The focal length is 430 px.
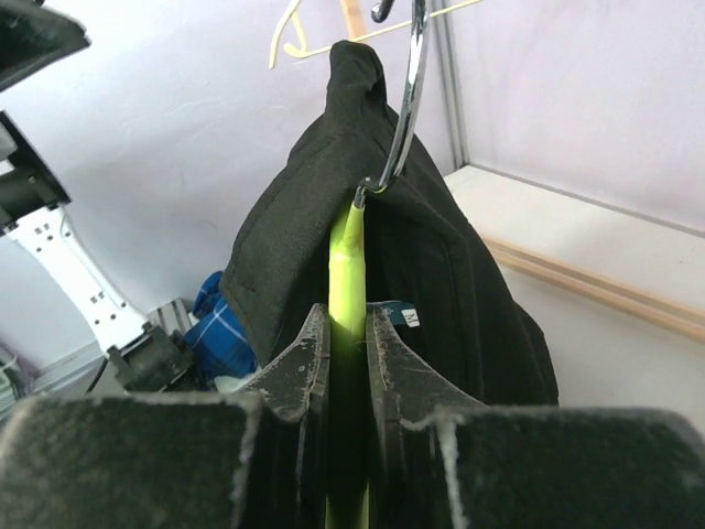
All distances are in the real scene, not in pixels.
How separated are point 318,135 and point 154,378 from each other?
45.7 cm

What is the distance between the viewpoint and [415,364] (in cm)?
9.3

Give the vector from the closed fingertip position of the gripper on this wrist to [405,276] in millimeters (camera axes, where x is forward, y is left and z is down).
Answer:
(26, -22, -12)

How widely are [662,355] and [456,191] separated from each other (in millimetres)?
538

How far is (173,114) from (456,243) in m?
0.706

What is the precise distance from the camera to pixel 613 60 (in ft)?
2.141

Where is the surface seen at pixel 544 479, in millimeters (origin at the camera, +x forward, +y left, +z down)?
(30, -13, 15)

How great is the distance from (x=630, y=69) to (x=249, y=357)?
707mm

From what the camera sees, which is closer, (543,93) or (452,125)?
(543,93)

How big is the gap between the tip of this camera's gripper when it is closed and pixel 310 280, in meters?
0.019

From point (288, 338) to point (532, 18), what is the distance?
0.793 meters

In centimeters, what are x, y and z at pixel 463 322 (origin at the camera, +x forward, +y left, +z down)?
(17.9, -4.5, 2.4)

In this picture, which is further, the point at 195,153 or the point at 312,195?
the point at 195,153

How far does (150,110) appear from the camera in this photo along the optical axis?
0.715 metres

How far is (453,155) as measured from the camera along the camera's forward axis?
108.0 centimetres

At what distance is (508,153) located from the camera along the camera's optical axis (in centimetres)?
94.4

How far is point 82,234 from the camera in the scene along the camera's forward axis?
2.432 ft

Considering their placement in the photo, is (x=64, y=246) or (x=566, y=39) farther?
(x=566, y=39)

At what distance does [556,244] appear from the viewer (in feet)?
2.320

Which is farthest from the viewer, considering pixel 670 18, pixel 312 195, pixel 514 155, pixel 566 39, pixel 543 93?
pixel 514 155

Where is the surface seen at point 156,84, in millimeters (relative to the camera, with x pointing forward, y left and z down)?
(704, 329, -297)

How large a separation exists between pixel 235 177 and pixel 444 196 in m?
0.697

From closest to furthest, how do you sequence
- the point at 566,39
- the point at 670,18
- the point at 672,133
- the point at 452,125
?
the point at 670,18
the point at 672,133
the point at 566,39
the point at 452,125

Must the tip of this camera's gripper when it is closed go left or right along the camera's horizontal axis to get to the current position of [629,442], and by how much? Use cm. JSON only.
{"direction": "right", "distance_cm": 2.2}

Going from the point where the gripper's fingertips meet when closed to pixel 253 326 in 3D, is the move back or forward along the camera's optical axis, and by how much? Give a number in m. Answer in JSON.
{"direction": "forward", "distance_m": 0.030}

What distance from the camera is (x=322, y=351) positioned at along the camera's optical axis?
10.1 cm

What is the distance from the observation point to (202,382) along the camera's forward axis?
600 mm
